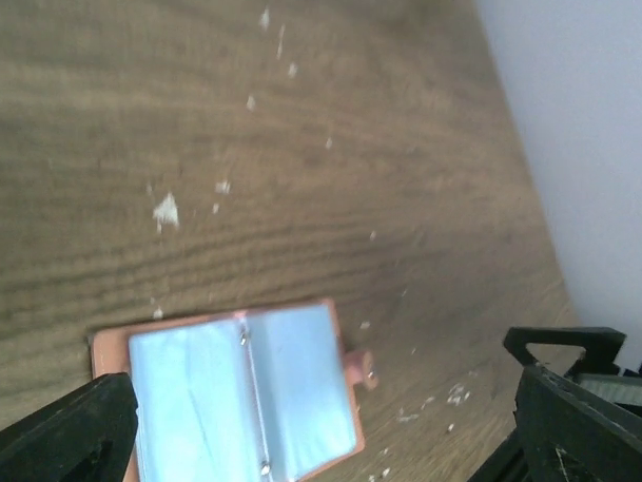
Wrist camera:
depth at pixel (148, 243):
222 millimetres.
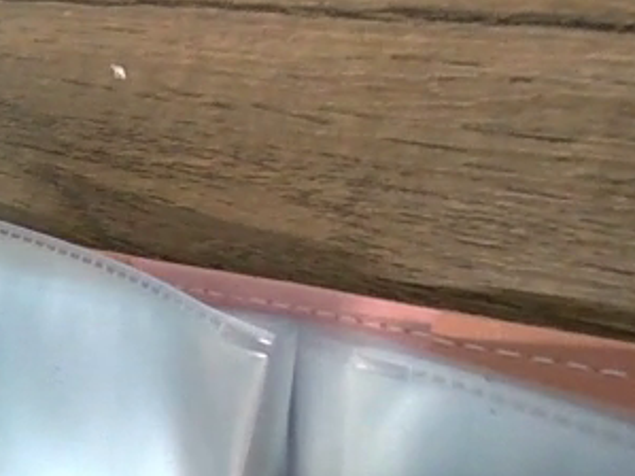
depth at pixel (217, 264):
101 millimetres.
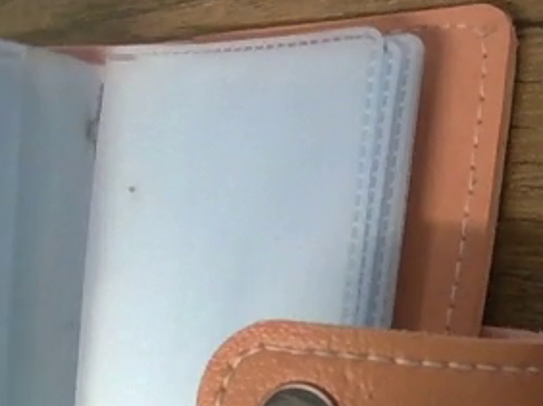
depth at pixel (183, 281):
116 millimetres.
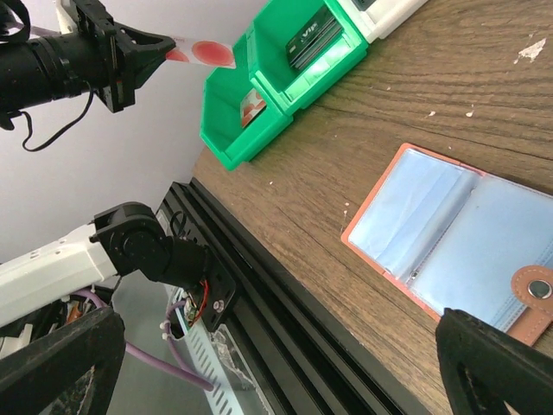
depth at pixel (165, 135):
683 millimetres.
